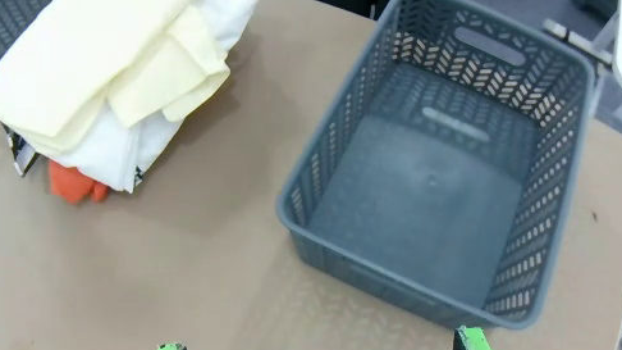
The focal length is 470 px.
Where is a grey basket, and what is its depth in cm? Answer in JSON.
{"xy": [426, 195], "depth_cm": 49.6}
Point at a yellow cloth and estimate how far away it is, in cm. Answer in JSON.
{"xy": [122, 36], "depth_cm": 38.3}
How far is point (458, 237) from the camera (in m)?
0.484
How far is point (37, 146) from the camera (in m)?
0.405
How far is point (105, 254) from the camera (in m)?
0.455
